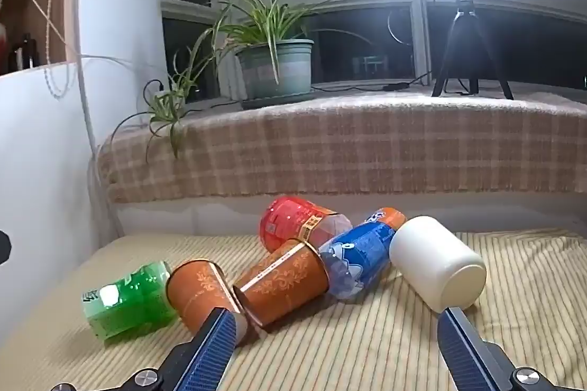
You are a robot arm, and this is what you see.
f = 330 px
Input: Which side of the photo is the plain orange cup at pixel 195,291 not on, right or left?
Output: right
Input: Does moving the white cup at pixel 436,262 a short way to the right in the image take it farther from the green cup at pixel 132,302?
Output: yes
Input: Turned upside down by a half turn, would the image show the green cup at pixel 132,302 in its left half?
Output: no
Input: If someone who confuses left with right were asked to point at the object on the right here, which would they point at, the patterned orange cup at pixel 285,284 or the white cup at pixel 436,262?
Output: the patterned orange cup
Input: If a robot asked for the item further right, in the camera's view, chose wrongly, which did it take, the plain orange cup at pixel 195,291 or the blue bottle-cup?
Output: the plain orange cup
